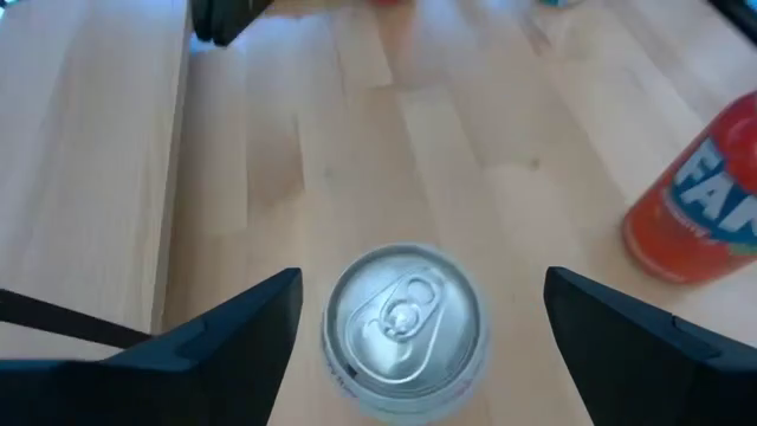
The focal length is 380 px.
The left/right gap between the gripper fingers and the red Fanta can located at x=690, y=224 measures 15.2 centimetres to the right.
